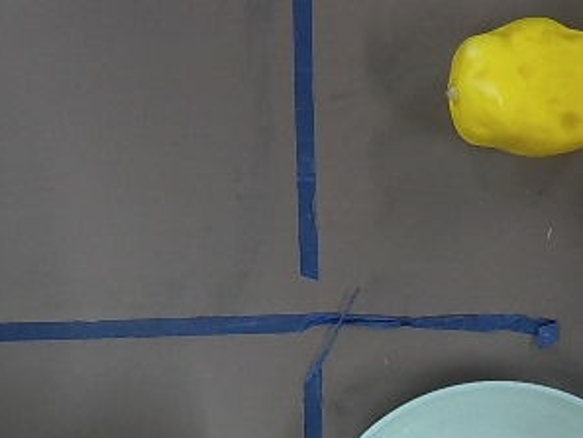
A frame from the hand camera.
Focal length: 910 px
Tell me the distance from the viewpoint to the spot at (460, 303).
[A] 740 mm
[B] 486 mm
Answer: B
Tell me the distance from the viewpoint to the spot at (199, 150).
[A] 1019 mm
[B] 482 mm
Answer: B
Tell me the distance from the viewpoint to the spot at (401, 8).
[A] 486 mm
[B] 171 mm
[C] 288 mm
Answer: A
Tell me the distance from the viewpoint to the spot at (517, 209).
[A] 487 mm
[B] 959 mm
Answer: A
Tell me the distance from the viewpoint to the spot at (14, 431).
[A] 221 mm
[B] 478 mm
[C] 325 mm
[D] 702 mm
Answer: B
